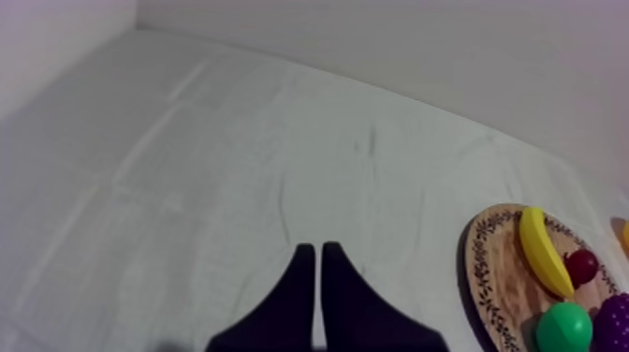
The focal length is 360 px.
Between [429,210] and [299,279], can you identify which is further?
[429,210]

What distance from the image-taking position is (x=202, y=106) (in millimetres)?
484

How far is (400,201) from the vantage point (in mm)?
434

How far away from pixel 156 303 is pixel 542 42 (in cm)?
73.1

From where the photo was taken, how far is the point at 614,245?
50.9 cm

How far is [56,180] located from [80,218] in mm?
70

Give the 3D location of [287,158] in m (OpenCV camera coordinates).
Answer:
(-0.033, -0.025, 0.445)

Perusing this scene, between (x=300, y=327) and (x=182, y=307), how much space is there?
0.244 meters

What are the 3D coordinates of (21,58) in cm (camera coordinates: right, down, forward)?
(-41.8, -17.2, 36.9)

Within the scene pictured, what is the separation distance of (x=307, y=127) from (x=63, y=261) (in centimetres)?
35.5

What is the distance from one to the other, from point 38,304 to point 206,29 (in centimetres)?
56.8

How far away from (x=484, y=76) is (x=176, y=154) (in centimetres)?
56.4

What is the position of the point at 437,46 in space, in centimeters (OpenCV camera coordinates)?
(22.5, -24.3, 60.4)

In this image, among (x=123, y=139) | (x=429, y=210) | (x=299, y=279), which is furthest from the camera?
(x=429, y=210)

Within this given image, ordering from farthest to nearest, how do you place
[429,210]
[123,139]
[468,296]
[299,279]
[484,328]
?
[429,210], [123,139], [468,296], [484,328], [299,279]

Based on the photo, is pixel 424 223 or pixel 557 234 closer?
pixel 424 223

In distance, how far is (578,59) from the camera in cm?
55.4

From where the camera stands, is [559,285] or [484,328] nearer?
[484,328]

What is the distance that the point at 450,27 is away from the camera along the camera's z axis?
1.902 ft

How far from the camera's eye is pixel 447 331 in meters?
0.313

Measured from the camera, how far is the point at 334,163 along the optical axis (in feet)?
1.510

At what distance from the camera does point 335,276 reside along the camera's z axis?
3.88 inches

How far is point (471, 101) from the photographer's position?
25.98 inches
